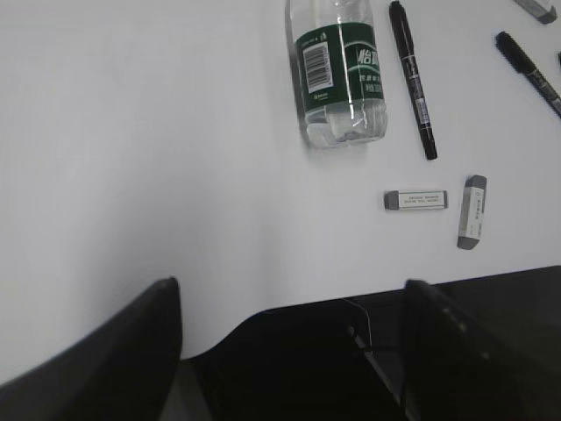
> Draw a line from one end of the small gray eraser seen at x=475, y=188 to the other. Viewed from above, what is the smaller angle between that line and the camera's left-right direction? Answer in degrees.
80
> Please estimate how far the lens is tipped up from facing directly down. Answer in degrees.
20
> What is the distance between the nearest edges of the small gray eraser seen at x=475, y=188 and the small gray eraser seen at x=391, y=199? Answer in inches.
2.7
